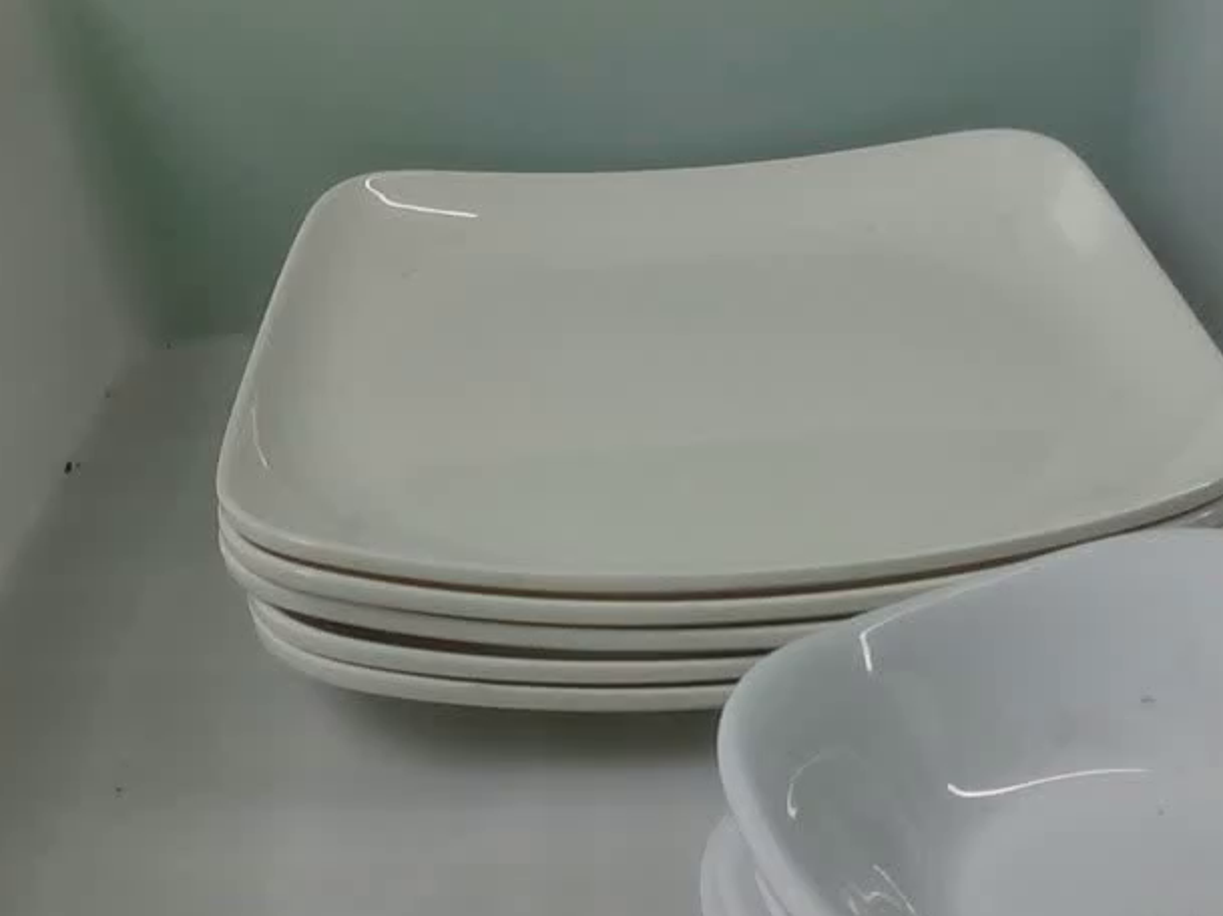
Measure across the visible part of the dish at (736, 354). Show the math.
True span ≈ 22.9 cm
Opposite edges: (235, 406), (1207, 337)
Span in pixels = √((1207 - 235)² + (406 - 337)²) = 974 px
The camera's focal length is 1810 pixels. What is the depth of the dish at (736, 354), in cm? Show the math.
Distance = focal length · true span / span in pixels = 1810 · 22.9 / 974 = 42.6 cm
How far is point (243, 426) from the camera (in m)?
0.41
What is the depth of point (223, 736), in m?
0.41
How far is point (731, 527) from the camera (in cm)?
38.7
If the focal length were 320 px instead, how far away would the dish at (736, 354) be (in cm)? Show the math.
Distance = focal length · true span / span in pixels = 320 · 22.9 / 974 = 7.5 cm
